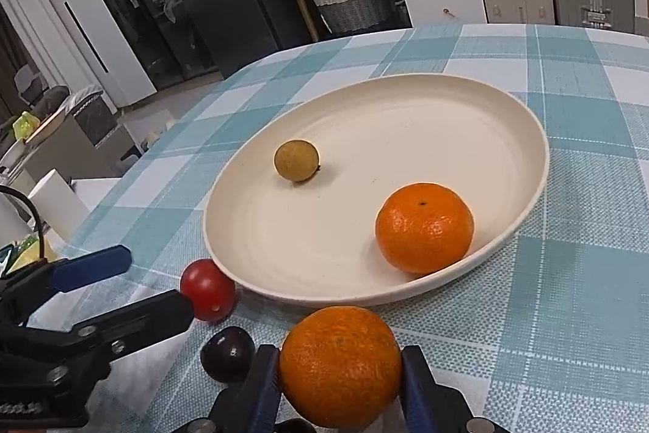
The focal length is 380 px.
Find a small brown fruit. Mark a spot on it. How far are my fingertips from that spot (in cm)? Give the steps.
Where the fingertips would meet: pixel (341, 368), depth ≈ 12.9 cm
Small brown fruit: pixel (297, 160), depth ≈ 22.9 cm
Ahead = object depth − fingertip depth = 22.9 − 12.9 = 10.0 cm
Right of the fingertips ≈ -2.7 cm
Down from the fingertips ≈ -10.3 cm
Total distance = √(ahead² + right² + down²) = √(10.0² + (-2.7)² + (-10.3)²) = 14.6 cm
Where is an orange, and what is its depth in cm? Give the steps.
Location: (424, 227)
Edges: (379, 250), (467, 205)
Apparent size = √((467 − 379)² + (250 − 205)²) = 99 px
Real size ≈ 4.2 cm
Distance from the camera = focal length × real size ÷ apparent size = 380 × 4.2 ÷ 99 = 16.1 cm
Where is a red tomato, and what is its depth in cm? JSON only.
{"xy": [207, 290], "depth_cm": 17.7}
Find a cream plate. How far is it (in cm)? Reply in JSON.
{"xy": [444, 107], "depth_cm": 24.4}
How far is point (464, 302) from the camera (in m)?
0.15
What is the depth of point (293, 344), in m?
0.11
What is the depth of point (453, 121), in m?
0.23
